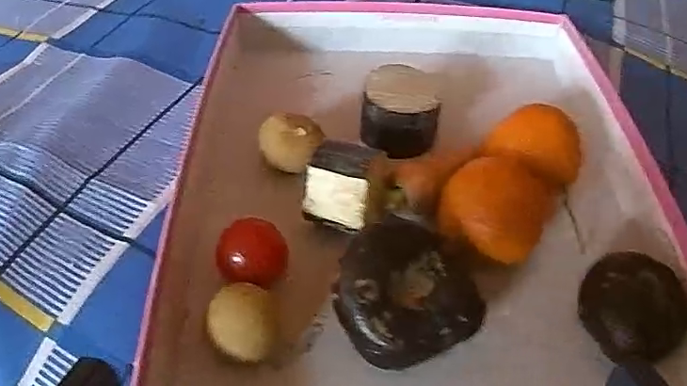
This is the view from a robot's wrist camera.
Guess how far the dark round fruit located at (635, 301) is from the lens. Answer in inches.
7.0 in.
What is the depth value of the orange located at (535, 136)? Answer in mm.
218 mm.
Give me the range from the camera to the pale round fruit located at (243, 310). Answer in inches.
I'd estimate 6.8 in.
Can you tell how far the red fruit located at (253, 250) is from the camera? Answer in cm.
Roughly 19.3 cm from the viewpoint.
